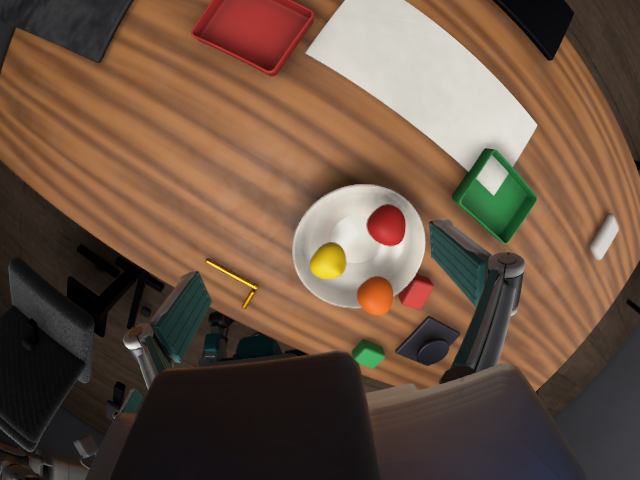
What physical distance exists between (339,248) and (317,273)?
0.132 ft

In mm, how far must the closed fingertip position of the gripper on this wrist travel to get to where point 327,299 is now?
243

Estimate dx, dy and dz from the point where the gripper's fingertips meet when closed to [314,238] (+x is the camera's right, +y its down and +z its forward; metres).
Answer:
(-0.004, -0.017, 0.233)

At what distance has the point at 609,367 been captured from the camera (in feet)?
6.19

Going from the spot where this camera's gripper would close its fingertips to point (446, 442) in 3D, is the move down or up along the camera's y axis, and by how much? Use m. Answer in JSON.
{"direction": "down", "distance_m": 0.018}

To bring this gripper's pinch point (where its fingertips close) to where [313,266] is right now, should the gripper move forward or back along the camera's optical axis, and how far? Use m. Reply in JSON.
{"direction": "forward", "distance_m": 0.173}

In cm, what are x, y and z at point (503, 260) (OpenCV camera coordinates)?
(7.7, 0.9, 10.4)

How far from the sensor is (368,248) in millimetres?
422

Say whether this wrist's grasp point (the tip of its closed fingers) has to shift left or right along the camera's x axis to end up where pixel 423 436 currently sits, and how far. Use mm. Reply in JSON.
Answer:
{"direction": "right", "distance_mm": 21}

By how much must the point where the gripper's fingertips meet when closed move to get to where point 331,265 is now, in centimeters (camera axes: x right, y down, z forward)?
(1.7, 1.5, 16.6)

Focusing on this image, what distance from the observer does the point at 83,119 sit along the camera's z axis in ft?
1.07

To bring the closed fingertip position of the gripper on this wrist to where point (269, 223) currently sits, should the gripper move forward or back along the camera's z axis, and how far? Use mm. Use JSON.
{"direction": "forward", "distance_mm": 238}

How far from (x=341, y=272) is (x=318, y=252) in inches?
1.46

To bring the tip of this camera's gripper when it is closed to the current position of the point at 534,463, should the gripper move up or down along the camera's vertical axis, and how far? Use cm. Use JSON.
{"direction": "down", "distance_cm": 1.9}

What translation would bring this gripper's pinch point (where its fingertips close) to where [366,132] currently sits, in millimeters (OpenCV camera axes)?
(66, -159, 193)

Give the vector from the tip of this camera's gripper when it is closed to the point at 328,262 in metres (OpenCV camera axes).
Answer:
(0.013, 0.012, 0.166)

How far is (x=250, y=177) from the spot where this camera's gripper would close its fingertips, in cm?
25.1

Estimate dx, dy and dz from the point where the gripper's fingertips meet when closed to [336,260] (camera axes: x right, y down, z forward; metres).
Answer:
(0.023, 0.010, 0.169)

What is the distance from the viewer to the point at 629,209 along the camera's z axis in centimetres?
41.9

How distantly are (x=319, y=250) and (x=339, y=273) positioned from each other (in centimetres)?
3.6
